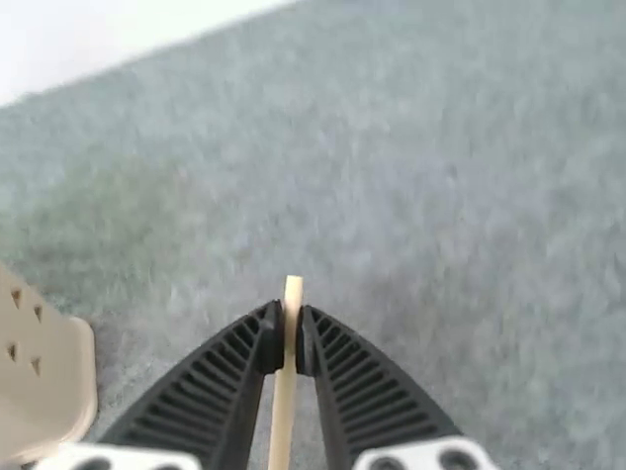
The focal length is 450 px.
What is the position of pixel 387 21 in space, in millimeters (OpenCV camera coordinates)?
(60, -172, 364)

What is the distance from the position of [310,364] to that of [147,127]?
272 mm

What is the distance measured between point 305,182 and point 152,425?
0.21 metres

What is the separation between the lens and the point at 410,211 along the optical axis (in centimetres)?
26.2

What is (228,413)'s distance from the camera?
0.09 m

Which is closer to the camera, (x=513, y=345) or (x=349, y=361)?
(x=349, y=361)

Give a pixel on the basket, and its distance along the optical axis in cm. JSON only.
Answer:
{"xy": [34, 379], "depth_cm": 19.3}

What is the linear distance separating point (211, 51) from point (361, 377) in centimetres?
34.4

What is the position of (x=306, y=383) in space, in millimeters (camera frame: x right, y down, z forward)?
(-3, 73, 222)

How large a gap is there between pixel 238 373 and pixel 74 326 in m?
0.17

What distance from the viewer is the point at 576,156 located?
26.8 centimetres

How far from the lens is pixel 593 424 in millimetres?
197

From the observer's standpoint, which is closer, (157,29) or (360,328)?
(360,328)

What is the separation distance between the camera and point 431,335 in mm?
225

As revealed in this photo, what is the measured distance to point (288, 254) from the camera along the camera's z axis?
257 millimetres

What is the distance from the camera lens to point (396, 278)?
0.24 meters

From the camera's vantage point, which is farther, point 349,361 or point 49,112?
point 49,112

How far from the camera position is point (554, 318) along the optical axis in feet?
0.73
